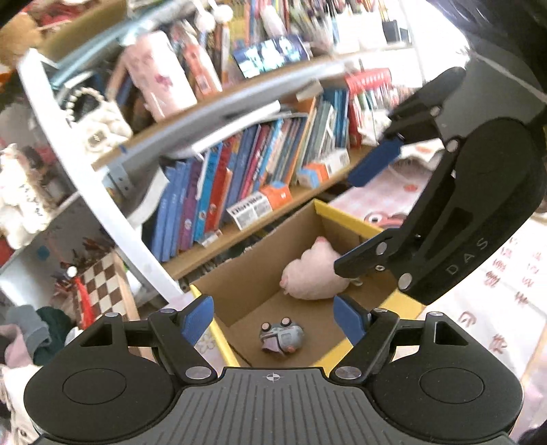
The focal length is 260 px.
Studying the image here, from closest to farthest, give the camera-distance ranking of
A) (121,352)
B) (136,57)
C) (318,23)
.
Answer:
(121,352), (136,57), (318,23)

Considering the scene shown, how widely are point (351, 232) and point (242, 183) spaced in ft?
1.05

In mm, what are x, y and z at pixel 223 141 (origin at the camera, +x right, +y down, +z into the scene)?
(-113, -211, 535)

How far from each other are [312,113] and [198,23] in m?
0.38

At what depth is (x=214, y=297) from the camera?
379 mm

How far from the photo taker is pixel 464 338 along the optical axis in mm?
63

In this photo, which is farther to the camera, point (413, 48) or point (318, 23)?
point (413, 48)

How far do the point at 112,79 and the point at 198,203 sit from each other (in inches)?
13.33

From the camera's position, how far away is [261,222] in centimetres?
57.7

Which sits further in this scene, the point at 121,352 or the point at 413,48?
the point at 413,48

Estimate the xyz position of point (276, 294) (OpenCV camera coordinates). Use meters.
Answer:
(0.003, 0.102, 0.440)

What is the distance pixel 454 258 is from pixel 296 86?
755mm

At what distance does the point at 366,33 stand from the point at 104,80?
2.007 feet

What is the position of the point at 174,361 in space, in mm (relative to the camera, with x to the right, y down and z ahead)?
(-28, 36, 62)

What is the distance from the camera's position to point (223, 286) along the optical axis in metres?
0.38

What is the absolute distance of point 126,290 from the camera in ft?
1.50

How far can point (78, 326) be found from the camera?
39.5cm

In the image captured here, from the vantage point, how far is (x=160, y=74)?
0.34 meters

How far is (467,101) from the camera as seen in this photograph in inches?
3.67

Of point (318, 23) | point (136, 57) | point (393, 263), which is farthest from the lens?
point (318, 23)

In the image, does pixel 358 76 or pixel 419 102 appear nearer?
pixel 419 102

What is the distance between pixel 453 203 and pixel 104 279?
572 mm

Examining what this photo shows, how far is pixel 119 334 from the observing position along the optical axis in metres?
0.07
